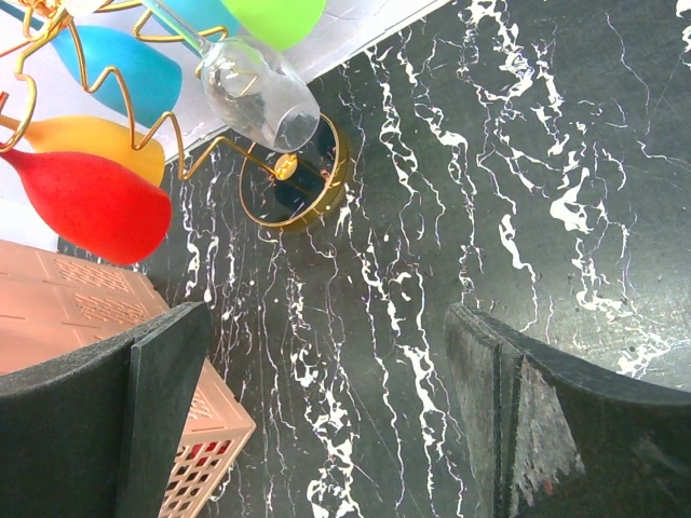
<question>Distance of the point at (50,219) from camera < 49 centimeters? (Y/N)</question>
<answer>Y</answer>
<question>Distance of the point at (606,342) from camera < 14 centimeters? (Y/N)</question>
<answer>N</answer>
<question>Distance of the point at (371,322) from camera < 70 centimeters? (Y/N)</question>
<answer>Y</answer>
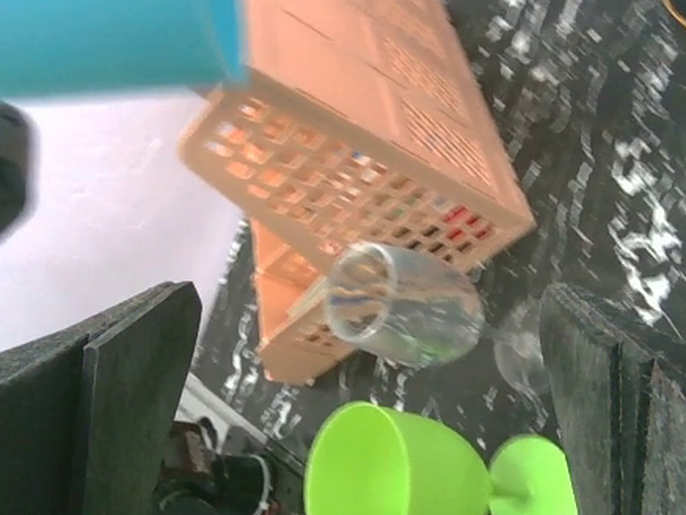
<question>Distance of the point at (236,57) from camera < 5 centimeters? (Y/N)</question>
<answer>N</answer>
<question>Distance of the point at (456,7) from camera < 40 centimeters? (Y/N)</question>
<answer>N</answer>
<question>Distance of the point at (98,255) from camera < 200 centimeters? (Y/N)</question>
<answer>Y</answer>
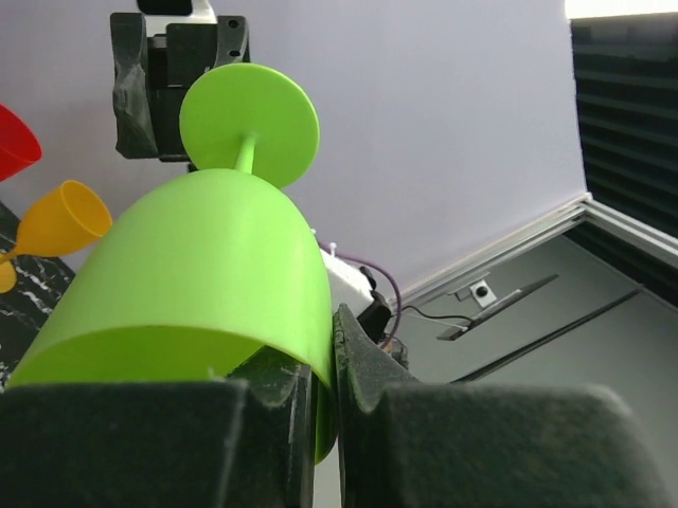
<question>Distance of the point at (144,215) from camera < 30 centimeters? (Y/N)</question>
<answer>Y</answer>
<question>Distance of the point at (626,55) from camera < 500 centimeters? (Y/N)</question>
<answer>Y</answer>
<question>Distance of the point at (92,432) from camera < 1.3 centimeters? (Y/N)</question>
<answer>N</answer>
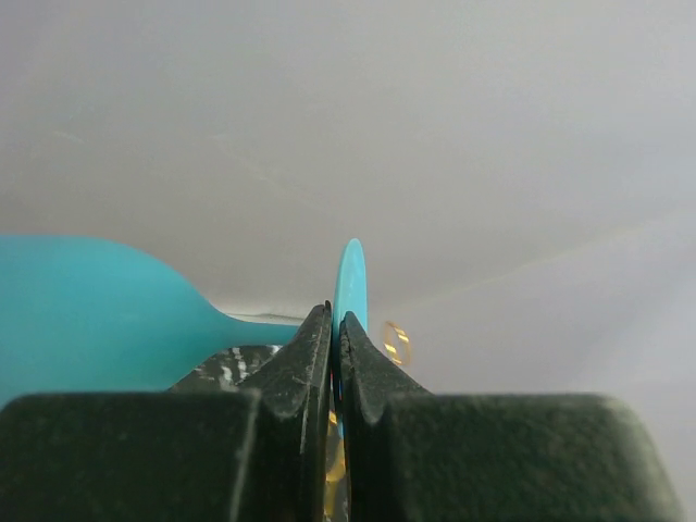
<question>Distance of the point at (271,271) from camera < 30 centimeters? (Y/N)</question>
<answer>N</answer>
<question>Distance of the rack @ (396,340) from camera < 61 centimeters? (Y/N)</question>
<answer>N</answer>
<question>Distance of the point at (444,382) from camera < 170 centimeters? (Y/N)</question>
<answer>Y</answer>
